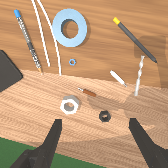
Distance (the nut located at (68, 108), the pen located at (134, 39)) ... 208 mm
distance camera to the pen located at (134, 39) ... 204 mm
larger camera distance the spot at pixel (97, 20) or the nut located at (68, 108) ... The nut located at (68, 108)
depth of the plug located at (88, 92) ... 243 mm
